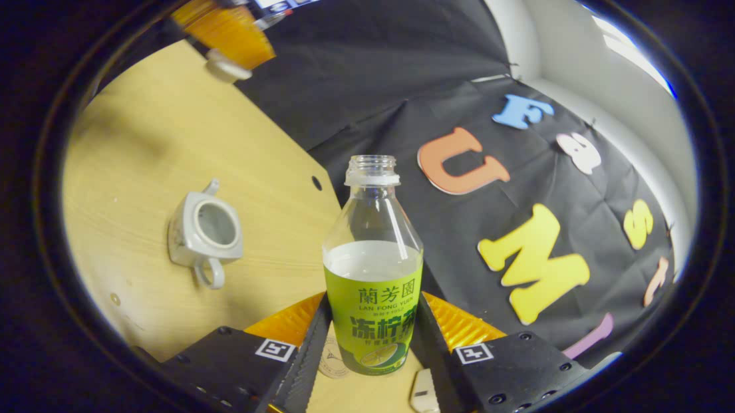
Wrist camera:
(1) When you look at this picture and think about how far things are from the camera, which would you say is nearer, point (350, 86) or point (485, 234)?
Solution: Point (485, 234).
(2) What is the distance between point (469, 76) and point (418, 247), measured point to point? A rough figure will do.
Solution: Around 59 inches.
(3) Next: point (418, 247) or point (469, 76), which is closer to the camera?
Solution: Point (418, 247).
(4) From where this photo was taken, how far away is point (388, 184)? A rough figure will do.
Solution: Around 5 inches.
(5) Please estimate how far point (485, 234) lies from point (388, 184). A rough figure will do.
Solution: Around 24 inches.
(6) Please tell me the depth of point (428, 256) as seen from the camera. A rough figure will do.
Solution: Around 25 inches.
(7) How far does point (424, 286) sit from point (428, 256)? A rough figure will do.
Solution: Around 4 inches.
